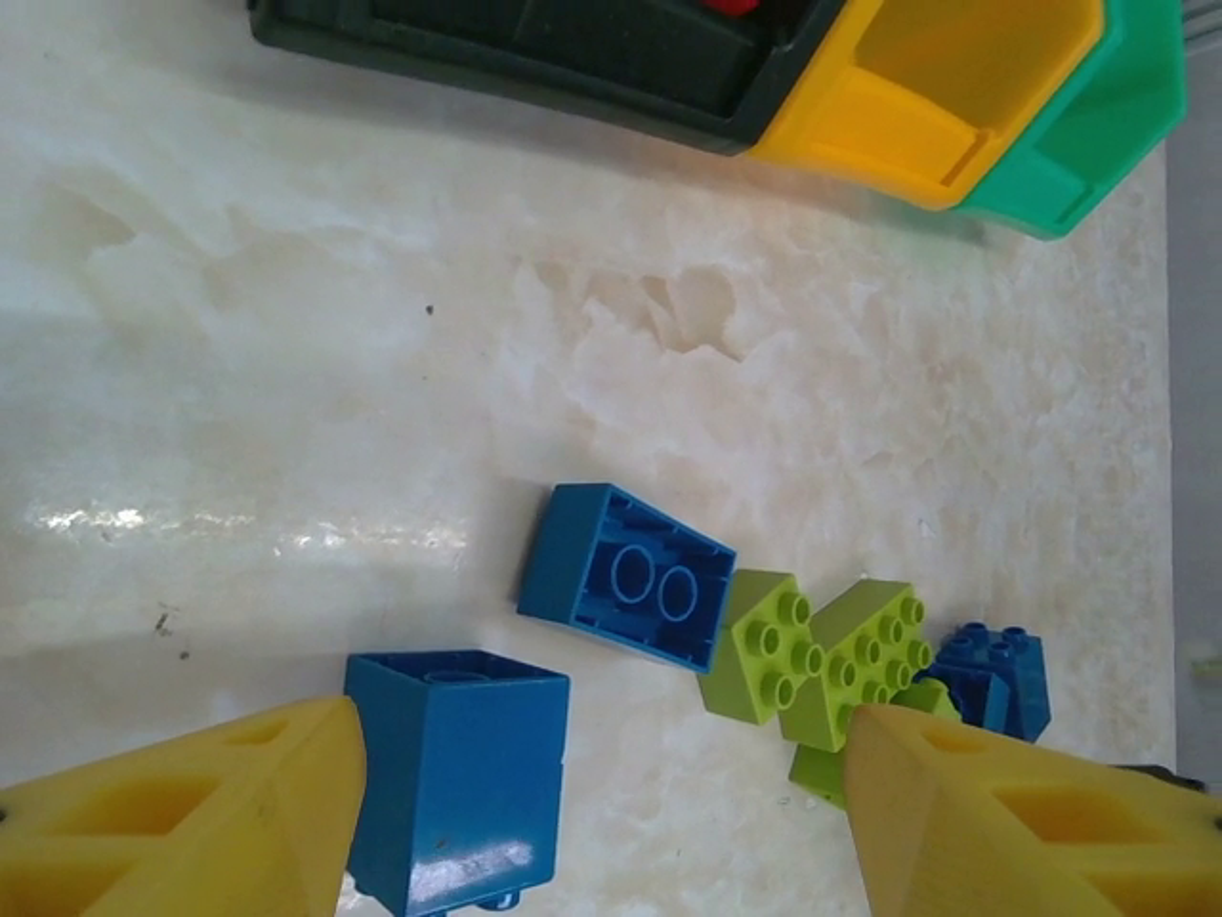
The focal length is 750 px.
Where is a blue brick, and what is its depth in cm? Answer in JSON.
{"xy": [617, 572], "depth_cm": 17.4}
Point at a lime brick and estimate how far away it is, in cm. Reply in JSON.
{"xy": [766, 658], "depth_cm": 19.9}
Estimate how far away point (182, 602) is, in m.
0.128
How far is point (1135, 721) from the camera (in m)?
0.517
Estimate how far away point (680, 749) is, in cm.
21.0
